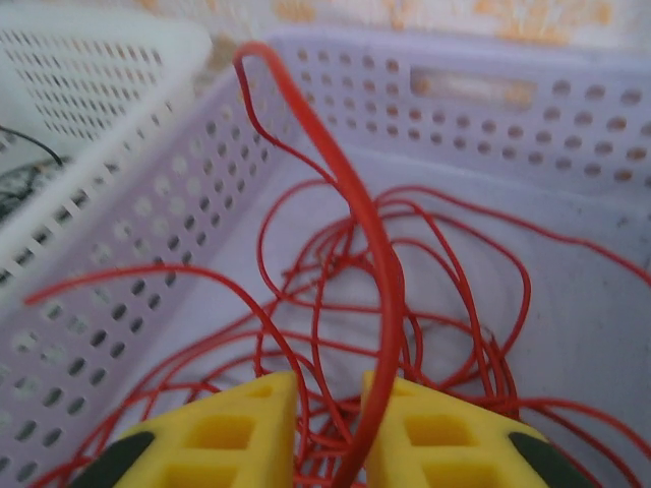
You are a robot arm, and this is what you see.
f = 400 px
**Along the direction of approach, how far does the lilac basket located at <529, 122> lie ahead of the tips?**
Looks like 15.5 cm.

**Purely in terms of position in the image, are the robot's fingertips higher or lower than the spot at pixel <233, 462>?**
The robot's fingertips are higher in the image.

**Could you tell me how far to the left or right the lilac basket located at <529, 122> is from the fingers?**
10.9 cm to the right or so.

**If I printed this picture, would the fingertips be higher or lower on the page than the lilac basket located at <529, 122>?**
In the picture, the fingertips appear lower than the lilac basket located at <529, 122>.

